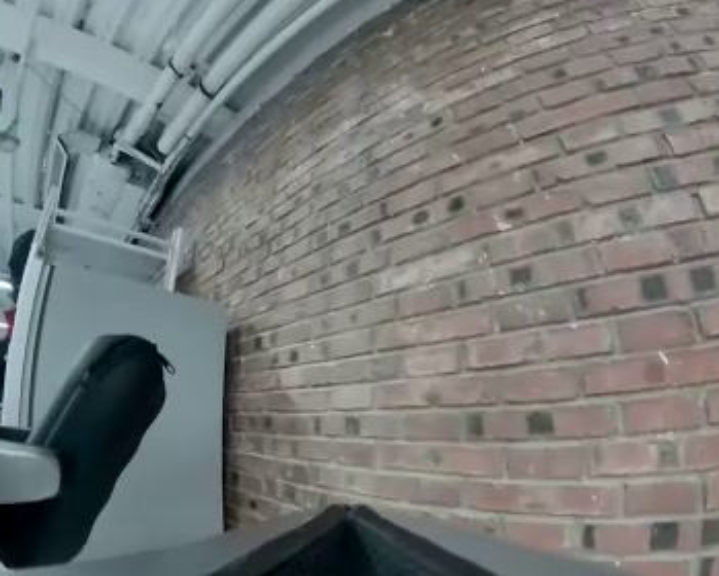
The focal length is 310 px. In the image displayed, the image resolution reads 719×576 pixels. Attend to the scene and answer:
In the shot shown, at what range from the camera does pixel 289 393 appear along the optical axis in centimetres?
74.4

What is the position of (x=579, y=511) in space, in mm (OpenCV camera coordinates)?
(328, 303, 320)

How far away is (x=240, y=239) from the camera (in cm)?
112.8

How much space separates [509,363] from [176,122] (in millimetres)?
1700

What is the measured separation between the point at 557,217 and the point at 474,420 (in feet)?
1.211

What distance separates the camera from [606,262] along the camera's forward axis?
418mm

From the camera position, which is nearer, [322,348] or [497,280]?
[497,280]

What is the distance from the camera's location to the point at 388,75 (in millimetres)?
872

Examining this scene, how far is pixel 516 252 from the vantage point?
511mm

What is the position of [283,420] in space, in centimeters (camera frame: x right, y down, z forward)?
(-19.7, 33.7, 73.1)

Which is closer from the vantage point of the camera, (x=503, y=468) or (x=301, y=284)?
(x=503, y=468)

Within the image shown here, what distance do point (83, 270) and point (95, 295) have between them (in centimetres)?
6.8

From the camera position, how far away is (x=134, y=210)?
1.970 metres

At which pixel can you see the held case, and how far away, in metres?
(97, 424), 0.129 metres

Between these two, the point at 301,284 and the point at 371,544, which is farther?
the point at 301,284

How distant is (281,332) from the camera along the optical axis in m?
0.829

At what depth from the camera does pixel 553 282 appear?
46.0 cm

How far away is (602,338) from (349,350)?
477 mm
